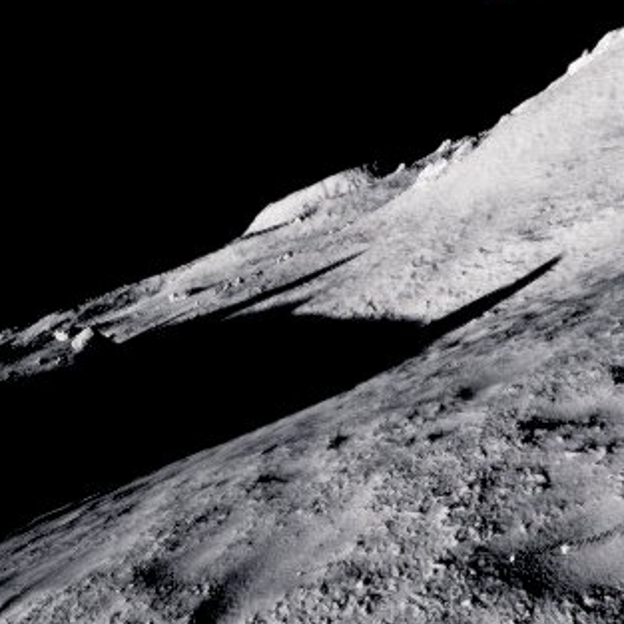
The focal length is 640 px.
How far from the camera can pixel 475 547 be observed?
12.7 ft

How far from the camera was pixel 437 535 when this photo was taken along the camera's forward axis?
428cm

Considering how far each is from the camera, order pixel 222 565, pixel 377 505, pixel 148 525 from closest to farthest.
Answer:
pixel 377 505, pixel 222 565, pixel 148 525

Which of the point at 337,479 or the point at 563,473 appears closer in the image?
the point at 563,473

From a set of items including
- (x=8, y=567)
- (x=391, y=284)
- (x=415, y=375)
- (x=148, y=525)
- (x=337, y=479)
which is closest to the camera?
(x=337, y=479)

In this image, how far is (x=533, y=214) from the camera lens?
154ft

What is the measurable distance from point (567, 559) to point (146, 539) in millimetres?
5822

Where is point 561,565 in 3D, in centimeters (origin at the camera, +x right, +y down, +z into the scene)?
(137, 139, 324)

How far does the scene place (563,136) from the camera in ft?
216

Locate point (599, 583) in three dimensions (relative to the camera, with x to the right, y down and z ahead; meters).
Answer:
(1.45, 1.37, 2.94)

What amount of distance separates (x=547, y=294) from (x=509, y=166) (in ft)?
169

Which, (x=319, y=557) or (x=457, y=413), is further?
(x=457, y=413)

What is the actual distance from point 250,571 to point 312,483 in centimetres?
194

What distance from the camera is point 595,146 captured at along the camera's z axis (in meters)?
57.7

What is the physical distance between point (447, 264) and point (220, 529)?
143ft

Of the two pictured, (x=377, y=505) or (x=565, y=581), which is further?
(x=377, y=505)

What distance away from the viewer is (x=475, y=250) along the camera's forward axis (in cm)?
4764

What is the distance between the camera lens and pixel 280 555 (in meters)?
5.36

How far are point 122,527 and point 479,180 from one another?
72.6 metres

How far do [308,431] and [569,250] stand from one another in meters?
27.5

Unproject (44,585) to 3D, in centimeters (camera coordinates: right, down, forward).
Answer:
(-304, 323, 790)

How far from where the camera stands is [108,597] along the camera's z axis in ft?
20.6

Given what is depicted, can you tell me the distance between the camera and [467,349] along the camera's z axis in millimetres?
13330
